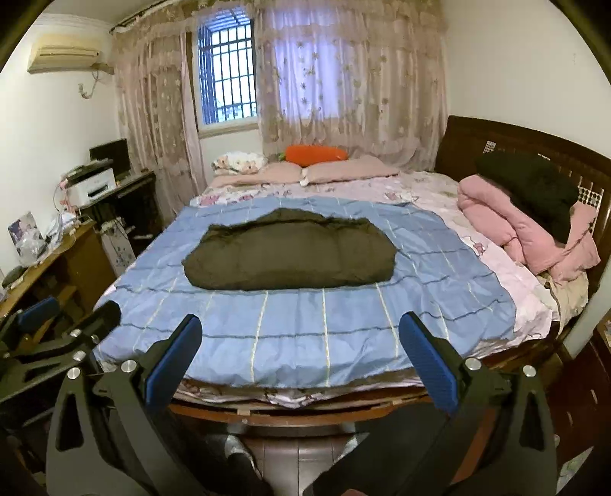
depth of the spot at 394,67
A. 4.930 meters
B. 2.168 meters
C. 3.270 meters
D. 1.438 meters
D
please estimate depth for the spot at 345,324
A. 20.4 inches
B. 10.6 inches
A
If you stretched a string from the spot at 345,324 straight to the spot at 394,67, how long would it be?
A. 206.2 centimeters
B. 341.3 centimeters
A
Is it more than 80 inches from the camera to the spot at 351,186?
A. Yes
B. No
B
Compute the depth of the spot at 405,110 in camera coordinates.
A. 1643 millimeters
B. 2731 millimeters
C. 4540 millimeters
A
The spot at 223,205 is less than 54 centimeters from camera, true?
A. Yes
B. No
B
